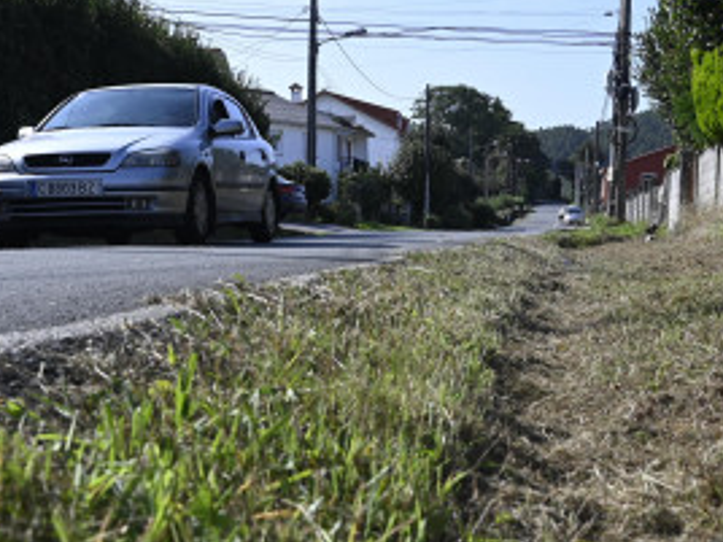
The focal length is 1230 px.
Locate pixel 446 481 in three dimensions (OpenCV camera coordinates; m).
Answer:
(0.19, 0.49, 2.85)

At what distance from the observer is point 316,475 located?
263 centimetres

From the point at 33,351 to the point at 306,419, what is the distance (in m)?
0.81

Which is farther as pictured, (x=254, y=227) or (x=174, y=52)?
(x=174, y=52)

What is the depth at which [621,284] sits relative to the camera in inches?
315

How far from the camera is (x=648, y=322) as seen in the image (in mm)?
5586

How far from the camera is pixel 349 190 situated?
5280 centimetres

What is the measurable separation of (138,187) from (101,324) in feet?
25.0

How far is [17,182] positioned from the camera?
37.3 ft

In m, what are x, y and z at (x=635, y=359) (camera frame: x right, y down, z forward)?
(0.98, 0.33, 4.52)

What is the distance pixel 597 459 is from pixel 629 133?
117 ft

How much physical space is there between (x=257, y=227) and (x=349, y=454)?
11.6m

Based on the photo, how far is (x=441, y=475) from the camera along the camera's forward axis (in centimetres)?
287

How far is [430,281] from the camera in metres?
6.99

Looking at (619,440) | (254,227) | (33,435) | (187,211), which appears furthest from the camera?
(254,227)

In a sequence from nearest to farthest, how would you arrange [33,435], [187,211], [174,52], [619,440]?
[33,435] → [619,440] → [187,211] → [174,52]

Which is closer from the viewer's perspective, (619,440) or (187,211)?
(619,440)

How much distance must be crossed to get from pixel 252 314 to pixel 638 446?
1823mm

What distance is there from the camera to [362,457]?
9.22 feet

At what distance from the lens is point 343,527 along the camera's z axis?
2376 millimetres

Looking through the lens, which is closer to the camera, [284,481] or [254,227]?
[284,481]

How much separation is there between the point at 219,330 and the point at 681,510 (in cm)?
197

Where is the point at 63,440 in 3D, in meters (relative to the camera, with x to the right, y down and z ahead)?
(-0.59, 0.34, 2.38)
